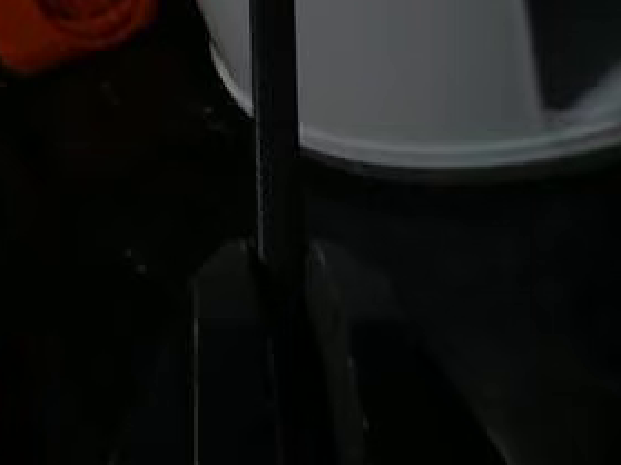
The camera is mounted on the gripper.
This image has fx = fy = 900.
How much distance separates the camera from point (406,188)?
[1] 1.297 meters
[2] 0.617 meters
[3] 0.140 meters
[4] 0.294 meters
4

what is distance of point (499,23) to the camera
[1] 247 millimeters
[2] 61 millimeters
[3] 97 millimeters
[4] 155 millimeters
1

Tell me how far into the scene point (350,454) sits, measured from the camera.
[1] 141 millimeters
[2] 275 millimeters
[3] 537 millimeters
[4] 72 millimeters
4

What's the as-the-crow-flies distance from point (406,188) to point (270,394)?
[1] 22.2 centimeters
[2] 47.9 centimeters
1

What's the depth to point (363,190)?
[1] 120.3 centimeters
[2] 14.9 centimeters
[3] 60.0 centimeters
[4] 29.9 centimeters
4

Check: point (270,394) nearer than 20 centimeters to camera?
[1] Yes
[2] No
1

